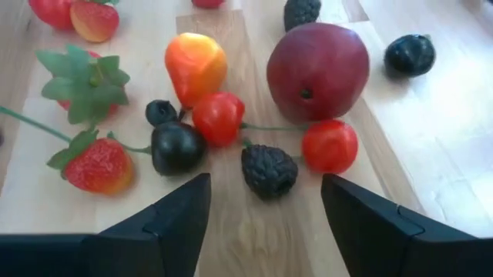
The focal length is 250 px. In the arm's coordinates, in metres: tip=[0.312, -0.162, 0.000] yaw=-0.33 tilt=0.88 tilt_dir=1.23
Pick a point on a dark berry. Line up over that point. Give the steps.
Dark berry: pixel (269, 169)
Where the gripper would land: (271, 184)
Offset right in the picture ≈ -0.001 m
Offset up in the picture ≈ 0.004 m
Picture right, in the arm's axes = (cos(yaw), sin(yaw)) = (cos(-0.33), sin(-0.33)) = (0.946, -0.324)
Picture up, in the arm's axes = (-sin(yaw), cos(yaw)) = (0.324, 0.946)
Move = offset right × picture right + offset up × picture up = -0.001 × (0.946, -0.324) + 0.004 × (0.324, 0.946) = (0.000, 0.004) m
Target = tip + move = (0.312, -0.162) + (0.000, 0.004) = (0.312, -0.158) m
Length of the move = √(0.000² + 0.004²) = 0.004 m
Lined up before moving (within 0.02 m)? 0.004 < 0.02, so yes
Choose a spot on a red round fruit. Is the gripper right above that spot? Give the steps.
Red round fruit: pixel (317, 59)
Where the gripper would land: (271, 184)
Offset right in the picture ≈ 0.020 m
Offset up in the picture ≈ 0.044 m
Picture right, in the arm's axes = (cos(yaw), sin(yaw)) = (cos(-0.33), sin(-0.33)) = (0.946, -0.324)
Picture up, in the arm's axes = (-sin(yaw), cos(yaw)) = (0.324, 0.946)
Move = offset right × picture right + offset up × picture up = 0.020 × (0.946, -0.324) + 0.044 × (0.324, 0.946) = (0.033, 0.035) m
Target = tip + move = (0.312, -0.162) + (0.033, 0.035) = (0.345, -0.127) m
Length of the move = √(0.033² + 0.035²) = 0.048 m
Lined up (within 0.02 m)? 0.048 ≥ 0.02, so no
